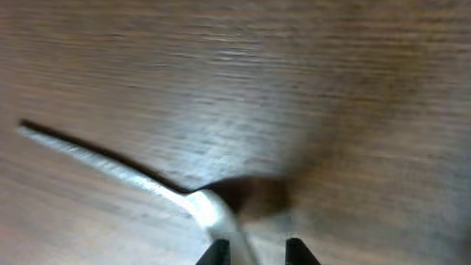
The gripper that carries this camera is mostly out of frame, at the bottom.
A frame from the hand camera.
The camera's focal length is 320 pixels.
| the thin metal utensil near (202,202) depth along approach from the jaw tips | 1.9 centimeters |
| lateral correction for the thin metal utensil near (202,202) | left |
